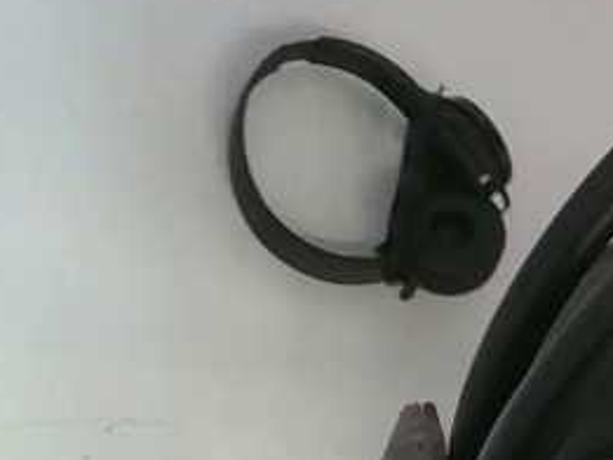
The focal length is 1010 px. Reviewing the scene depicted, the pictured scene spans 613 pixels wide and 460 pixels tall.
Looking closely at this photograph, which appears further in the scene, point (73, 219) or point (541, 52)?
point (541, 52)

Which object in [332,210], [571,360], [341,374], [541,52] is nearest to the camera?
[571,360]

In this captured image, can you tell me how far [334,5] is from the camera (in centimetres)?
69.6

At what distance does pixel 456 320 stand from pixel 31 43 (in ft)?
0.947

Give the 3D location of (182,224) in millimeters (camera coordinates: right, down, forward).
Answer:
(-66, -2, 586)

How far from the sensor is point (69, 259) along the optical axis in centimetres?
55.4

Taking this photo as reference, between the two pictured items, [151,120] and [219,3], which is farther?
[219,3]

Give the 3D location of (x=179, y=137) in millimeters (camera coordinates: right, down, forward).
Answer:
(-69, -52, 609)

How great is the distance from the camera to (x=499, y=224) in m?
0.612

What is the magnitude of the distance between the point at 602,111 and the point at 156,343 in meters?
0.399

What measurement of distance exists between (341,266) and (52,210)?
0.514 ft

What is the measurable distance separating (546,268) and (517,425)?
0.051 ft

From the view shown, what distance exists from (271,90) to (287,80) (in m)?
0.015

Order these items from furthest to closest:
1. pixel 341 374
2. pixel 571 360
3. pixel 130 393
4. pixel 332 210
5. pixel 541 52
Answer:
pixel 541 52
pixel 332 210
pixel 341 374
pixel 130 393
pixel 571 360

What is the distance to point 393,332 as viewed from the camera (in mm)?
607

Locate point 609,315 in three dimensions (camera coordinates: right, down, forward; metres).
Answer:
(0.026, 0.007, 0.085)

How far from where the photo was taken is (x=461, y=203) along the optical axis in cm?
61.0

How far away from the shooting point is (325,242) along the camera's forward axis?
0.615 metres

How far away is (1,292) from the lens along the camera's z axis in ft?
1.752

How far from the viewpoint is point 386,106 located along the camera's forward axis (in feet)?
2.225

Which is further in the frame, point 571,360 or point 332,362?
point 332,362

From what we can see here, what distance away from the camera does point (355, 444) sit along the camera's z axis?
0.565 metres

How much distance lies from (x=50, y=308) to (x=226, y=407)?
10.1cm
